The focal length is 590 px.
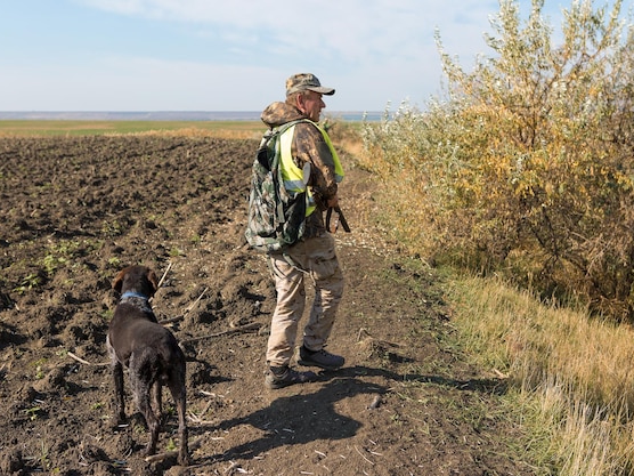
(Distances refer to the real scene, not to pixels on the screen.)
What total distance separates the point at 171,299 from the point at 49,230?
3865 mm

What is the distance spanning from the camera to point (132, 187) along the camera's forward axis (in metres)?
14.0

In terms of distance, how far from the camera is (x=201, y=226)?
10.6m

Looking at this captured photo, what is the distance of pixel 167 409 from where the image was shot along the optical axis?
4578 mm

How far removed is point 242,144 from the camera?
25.4m

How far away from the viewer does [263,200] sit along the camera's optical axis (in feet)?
14.5

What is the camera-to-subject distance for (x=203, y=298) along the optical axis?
7.05 metres

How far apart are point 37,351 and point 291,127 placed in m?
3.48

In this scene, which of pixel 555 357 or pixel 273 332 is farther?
pixel 555 357

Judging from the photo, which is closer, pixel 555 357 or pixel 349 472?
pixel 349 472

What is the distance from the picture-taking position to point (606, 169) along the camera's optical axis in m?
7.27

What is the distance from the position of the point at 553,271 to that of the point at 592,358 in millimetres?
3221

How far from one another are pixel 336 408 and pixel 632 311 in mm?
6346

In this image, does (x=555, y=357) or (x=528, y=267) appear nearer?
(x=555, y=357)

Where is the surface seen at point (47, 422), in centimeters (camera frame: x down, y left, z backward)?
(138, 201, -440)

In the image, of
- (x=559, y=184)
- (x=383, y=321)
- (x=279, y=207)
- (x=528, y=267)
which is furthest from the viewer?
(x=528, y=267)

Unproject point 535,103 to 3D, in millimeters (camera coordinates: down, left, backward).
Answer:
(-1726, -2800, -7667)

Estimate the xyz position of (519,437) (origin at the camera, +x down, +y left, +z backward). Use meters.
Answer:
(1.41, -1.43, -4.23)

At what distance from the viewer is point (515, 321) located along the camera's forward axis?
265 inches

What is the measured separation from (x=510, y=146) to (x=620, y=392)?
307 centimetres

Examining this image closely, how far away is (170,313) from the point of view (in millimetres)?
6765

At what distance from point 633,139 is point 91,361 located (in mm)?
7097

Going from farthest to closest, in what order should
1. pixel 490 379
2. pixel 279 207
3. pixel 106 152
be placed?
pixel 106 152 → pixel 490 379 → pixel 279 207
